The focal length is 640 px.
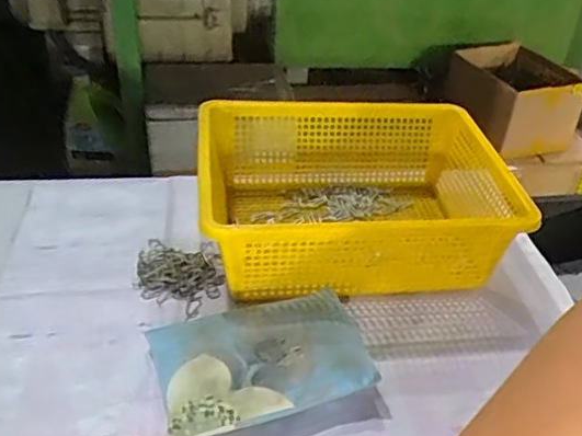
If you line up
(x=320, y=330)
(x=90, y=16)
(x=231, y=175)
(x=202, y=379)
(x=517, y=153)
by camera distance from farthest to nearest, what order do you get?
(x=90, y=16) → (x=517, y=153) → (x=231, y=175) → (x=320, y=330) → (x=202, y=379)

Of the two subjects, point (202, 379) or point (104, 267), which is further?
point (104, 267)

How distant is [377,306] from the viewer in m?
0.595

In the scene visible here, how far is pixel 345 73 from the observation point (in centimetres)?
199.5

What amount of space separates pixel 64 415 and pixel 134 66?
4.594ft

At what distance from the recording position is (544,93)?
5.181 feet

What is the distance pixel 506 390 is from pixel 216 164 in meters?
0.501

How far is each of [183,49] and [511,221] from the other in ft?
4.689

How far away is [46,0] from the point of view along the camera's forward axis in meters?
1.760

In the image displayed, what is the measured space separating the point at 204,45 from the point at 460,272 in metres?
1.395

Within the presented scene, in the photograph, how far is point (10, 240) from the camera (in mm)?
655

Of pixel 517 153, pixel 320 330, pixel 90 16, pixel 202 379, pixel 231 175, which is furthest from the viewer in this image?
pixel 90 16

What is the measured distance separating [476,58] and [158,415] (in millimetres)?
1512

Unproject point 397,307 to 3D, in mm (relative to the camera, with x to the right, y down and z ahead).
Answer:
(101, 84, 596)

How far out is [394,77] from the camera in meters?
2.101

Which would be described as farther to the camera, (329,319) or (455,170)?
(455,170)

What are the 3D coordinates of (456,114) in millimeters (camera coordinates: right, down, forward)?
(190, -119, 721)

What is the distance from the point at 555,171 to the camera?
5.537ft

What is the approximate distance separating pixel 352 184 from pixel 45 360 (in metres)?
0.378

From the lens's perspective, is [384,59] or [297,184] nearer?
[297,184]

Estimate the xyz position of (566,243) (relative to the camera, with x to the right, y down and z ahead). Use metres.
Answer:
(0.389, 0.036, 0.873)

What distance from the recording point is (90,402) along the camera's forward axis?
0.499m

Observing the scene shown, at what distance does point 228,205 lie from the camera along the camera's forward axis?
2.358 feet
